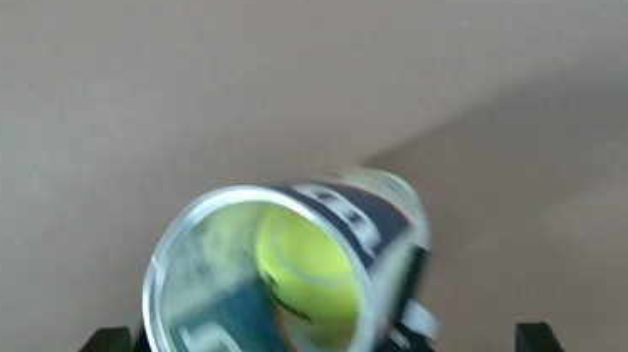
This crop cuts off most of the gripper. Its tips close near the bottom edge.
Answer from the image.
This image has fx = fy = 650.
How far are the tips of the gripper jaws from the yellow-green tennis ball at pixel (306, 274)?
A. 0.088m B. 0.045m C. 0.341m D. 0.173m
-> A.
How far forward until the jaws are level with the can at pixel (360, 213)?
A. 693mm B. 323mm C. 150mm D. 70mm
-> D.
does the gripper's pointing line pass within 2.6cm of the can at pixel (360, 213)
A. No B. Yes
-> B.
